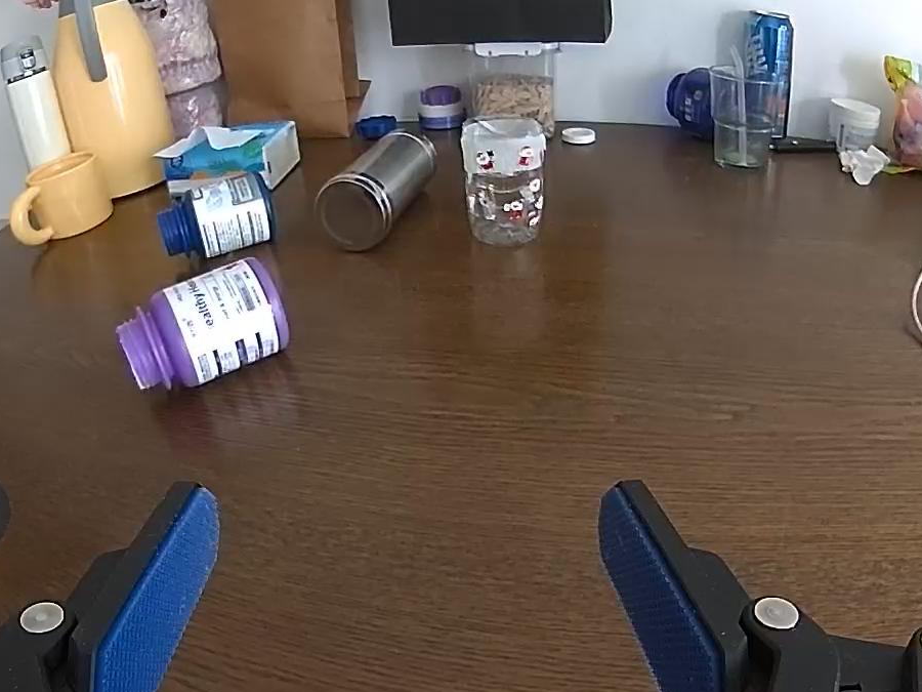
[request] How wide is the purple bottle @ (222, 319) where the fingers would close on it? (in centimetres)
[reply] Around 6.0cm across.
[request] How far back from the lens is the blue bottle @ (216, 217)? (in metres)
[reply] About 0.503m.
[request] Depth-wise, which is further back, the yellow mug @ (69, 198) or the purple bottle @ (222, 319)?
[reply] Probably the yellow mug.
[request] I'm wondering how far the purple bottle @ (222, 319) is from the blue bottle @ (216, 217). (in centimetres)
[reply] It comes to 17.8cm.
